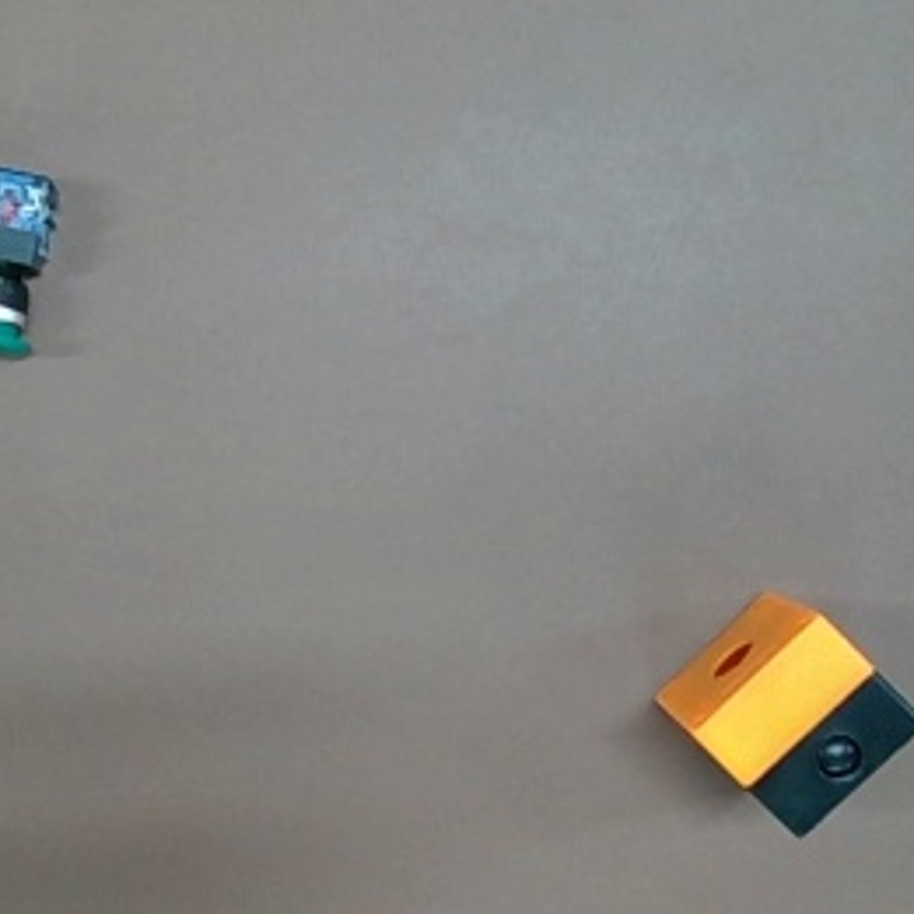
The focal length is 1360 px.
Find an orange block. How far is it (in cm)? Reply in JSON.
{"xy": [786, 667], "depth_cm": 55.2}
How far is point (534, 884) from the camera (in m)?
0.647
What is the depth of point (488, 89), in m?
0.601
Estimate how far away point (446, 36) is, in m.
0.599
